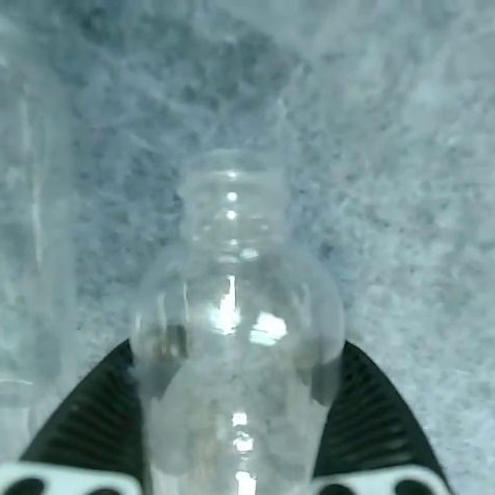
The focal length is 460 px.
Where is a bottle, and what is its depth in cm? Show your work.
Position in the image: (236, 337)
Edge pixels: (135, 322), (342, 322)
Apparent size = 342 - 135 = 207 px
Physical size ~ 5.1 cm
Distance from the camera = focal length * physical size / apparent size = 460 * 5.1 / 207 = 11.3 cm
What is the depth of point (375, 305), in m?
0.12
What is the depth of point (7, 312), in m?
0.13
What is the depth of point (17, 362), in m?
0.13
